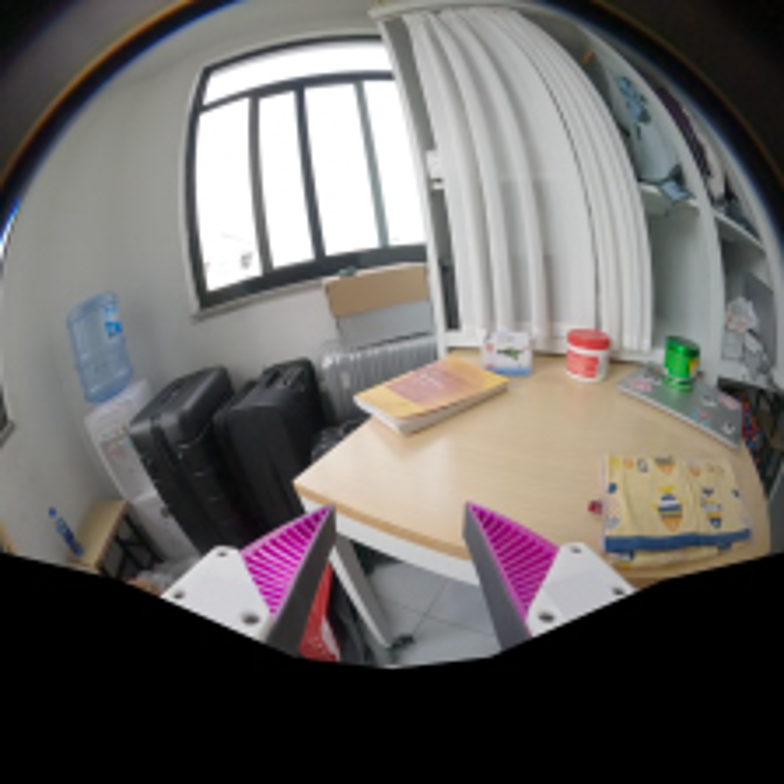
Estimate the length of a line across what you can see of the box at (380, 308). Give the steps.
Physical span ~ 21.8 cm
Edge pixels: (373, 272), (387, 337)
Span in the image = sqrt((387 - 373)**2 + (337 - 272)**2) = 66 px
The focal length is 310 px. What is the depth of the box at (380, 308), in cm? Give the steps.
Depth = focal length * physical span / span in the image = 310 * 21.8 / 66 = 102.4 cm
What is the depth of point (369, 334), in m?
0.986
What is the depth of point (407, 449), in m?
0.420
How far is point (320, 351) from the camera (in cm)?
117.5
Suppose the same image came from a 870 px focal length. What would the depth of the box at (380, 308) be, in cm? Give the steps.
Depth = focal length * physical span / span in the image = 870 * 21.8 / 66 = 287.4 cm
